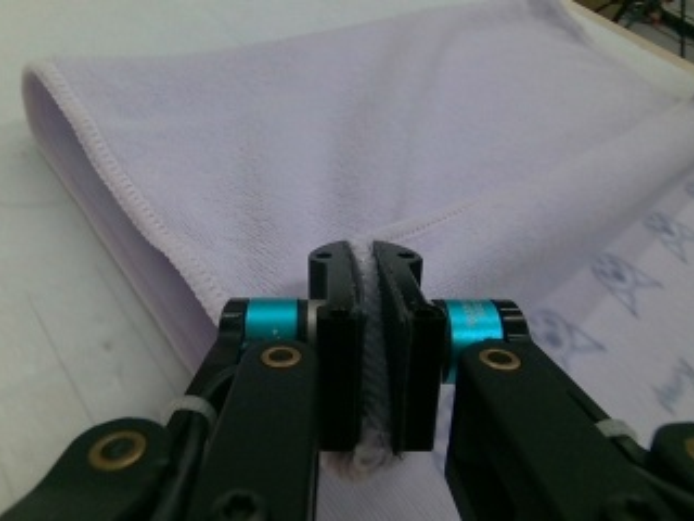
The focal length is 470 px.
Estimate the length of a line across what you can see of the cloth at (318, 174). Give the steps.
Physical span ≈ 24.9 cm
Edges: (35, 133), (630, 221)
Span in pixels = √((630 - 35)² + (221 - 133)²) = 601 px
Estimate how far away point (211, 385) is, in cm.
7.0
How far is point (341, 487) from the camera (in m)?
0.100
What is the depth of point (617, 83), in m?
0.321
